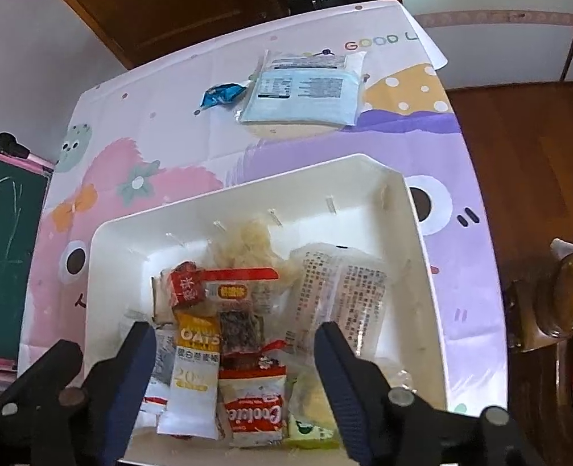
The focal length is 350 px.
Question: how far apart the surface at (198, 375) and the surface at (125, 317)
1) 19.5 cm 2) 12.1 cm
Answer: 2

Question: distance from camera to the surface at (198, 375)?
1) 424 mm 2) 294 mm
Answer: 2

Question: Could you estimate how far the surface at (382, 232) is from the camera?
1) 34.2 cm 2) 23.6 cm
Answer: 1

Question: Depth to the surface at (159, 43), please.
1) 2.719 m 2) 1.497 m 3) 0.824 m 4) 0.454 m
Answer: 2

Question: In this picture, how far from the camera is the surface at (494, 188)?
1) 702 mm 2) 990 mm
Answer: 2

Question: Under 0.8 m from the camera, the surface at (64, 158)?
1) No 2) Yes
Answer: 2

